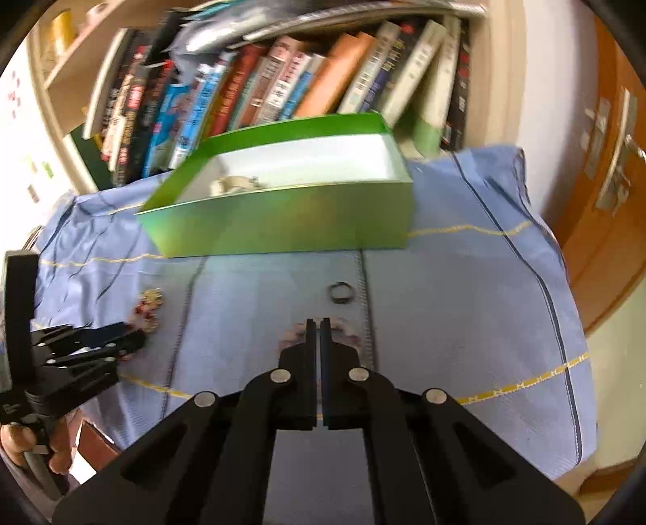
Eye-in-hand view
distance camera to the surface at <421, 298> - 7.3 inches.
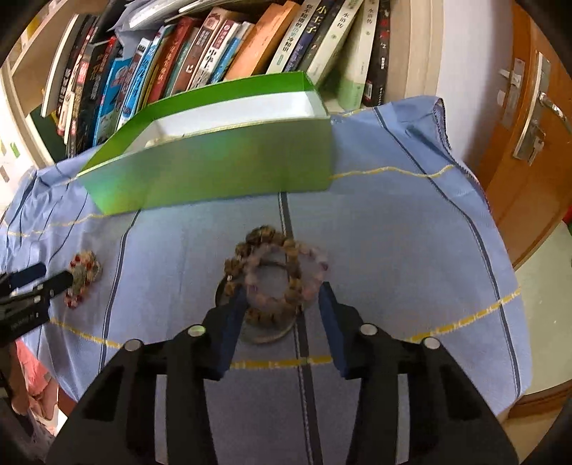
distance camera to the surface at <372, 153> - 9.2 inches.
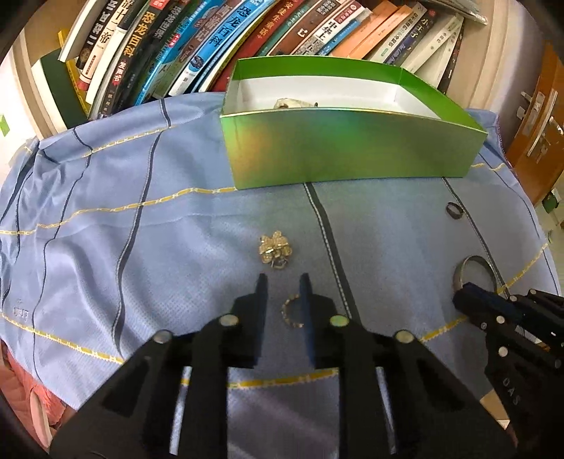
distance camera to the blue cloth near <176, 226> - 6.6 inches.
